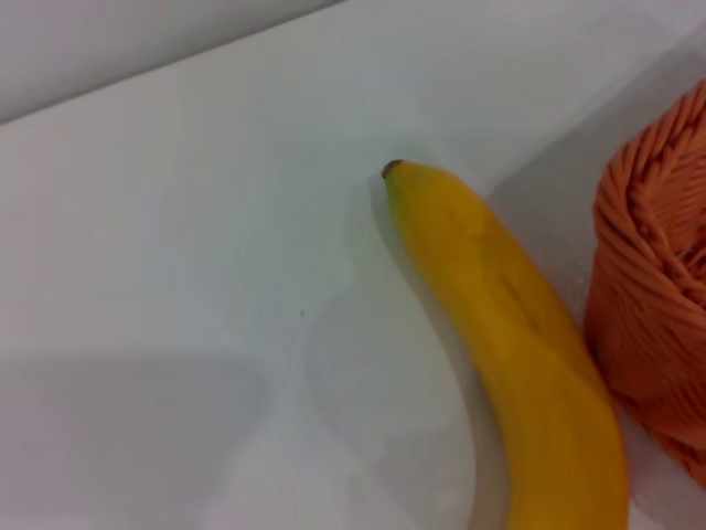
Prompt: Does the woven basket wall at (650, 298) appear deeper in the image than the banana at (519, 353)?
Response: no

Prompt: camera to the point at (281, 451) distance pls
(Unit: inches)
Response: 9.4in

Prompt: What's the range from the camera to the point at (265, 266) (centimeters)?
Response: 27.3cm

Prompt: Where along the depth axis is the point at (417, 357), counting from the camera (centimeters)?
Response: 26.4cm

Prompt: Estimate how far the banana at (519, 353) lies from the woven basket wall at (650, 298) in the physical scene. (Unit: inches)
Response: 2.4in

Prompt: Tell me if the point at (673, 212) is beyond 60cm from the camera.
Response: no

